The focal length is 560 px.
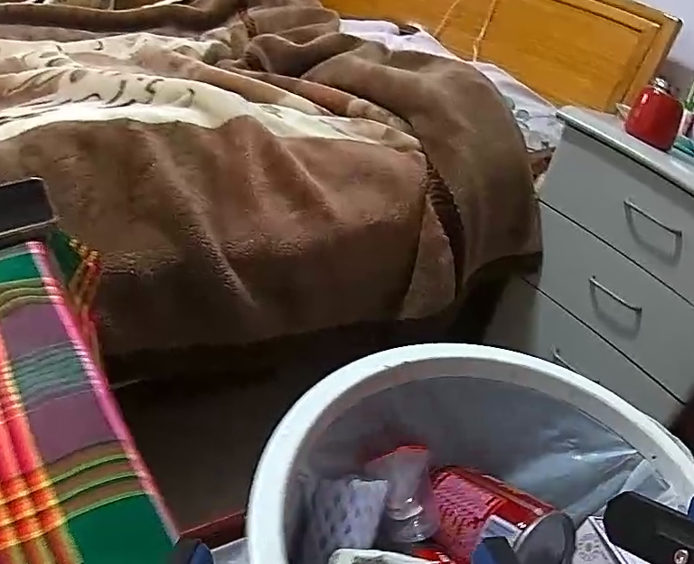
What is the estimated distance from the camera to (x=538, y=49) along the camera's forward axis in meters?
1.158

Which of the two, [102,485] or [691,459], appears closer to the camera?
[102,485]

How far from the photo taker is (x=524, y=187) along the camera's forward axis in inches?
32.03

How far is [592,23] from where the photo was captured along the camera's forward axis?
105.4 centimetres

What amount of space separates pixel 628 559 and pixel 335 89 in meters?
0.819

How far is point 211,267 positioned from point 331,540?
395 mm

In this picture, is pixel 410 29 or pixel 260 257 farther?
pixel 410 29

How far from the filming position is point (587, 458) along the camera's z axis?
0.285 metres

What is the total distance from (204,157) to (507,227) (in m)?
0.451

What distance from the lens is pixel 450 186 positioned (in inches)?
29.33

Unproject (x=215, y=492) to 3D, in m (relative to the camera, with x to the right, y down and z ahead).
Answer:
(-0.150, 0.233, 0.583)

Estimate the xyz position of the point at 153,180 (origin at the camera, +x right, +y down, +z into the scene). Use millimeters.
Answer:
(-205, -116, 570)

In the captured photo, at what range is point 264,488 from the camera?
193 millimetres

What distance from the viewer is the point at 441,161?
75.7 centimetres

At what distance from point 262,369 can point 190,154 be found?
28.0cm

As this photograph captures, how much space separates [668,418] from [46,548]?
0.833m

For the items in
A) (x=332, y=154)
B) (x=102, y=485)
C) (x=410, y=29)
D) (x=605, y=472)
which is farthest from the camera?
(x=410, y=29)

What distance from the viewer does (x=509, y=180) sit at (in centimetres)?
79.1

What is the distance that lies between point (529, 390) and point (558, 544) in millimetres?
87

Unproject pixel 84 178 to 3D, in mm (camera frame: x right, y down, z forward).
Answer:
(-272, -120, 536)

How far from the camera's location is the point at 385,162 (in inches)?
29.26

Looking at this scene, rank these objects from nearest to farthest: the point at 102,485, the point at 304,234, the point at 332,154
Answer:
1. the point at 102,485
2. the point at 304,234
3. the point at 332,154
